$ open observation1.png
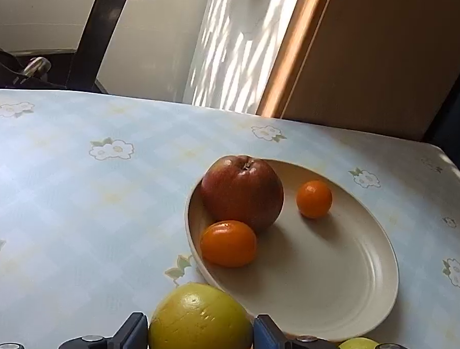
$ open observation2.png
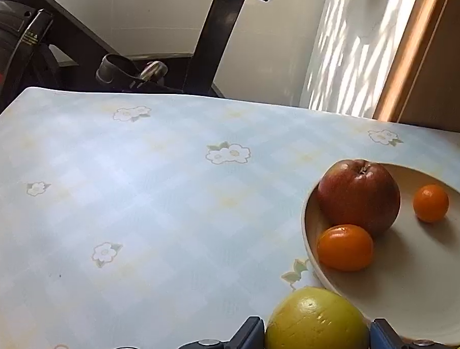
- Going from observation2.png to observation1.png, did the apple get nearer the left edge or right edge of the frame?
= left edge
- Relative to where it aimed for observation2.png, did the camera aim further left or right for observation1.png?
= right
